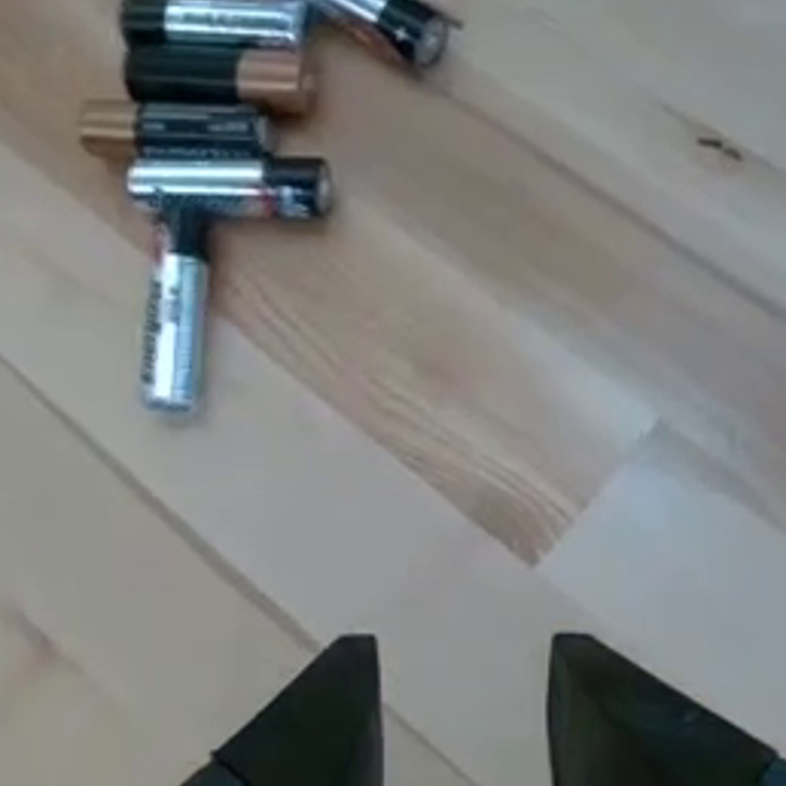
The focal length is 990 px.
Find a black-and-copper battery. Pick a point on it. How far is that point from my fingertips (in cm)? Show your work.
Where the fingertips would meet: pixel (460, 686), depth ≈ 10.9 cm
Black-and-copper battery: pixel (178, 74), depth ≈ 24.5 cm
Ahead = object depth - fingertip depth = 24.5 - 10.9 = 13.6 cm
Right of the fingertips ≈ -5.7 cm
Down from the fingertips ≈ -12.9 cm
Total distance = sqrt(ahead^2 + right^2 + down^2) = sqrt(13.6^2 + (-5.7)^2 + (-12.9)^2) = 19.6 cm
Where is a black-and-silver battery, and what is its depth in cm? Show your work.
Position in the image: (178, 293)
Edges: (169, 412), (184, 208)
Apparent size = sqrt((184 - 169)^2 + (412 - 208)^2) = 205 px
True size ≈ 5.1 cm
Distance = focal length * true size / apparent size = 990 * 5.1 / 205 = 24.6 cm
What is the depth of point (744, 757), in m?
0.07
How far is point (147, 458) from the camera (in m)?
0.24
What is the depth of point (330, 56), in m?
0.25
